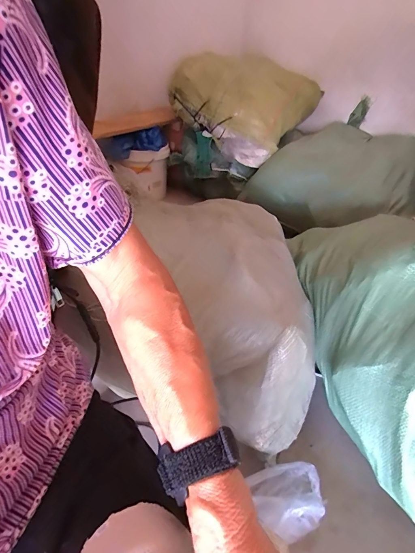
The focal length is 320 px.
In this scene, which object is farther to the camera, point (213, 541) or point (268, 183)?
point (268, 183)

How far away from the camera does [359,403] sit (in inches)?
21.68

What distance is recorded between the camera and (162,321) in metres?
0.244

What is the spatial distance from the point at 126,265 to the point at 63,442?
6.22 inches

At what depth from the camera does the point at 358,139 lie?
1.776 metres

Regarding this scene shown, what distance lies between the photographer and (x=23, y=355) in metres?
0.240

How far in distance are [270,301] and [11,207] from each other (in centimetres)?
43.8

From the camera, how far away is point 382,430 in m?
0.518

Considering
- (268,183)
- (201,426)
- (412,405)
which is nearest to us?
(201,426)

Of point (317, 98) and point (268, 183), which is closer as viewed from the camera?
point (268, 183)

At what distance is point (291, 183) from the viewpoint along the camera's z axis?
1339 mm

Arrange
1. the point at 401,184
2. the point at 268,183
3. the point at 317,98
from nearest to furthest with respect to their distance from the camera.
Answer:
the point at 401,184 → the point at 268,183 → the point at 317,98

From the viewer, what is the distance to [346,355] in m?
0.584

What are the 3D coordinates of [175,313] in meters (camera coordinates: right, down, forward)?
(-0.025, 0.030, 0.251)

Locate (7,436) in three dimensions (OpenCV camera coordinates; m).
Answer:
(-0.145, 0.116, 0.228)

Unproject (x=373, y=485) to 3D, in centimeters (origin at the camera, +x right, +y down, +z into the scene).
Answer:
(33.0, 41.5, 62.6)

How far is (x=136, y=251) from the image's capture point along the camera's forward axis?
25.3 centimetres

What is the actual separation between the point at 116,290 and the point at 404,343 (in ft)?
1.568

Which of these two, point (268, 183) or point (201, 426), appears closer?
point (201, 426)

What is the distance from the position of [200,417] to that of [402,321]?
46.7 cm

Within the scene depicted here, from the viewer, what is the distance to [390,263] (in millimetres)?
598

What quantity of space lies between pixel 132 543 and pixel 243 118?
1.585 meters

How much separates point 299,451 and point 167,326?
24.01 inches
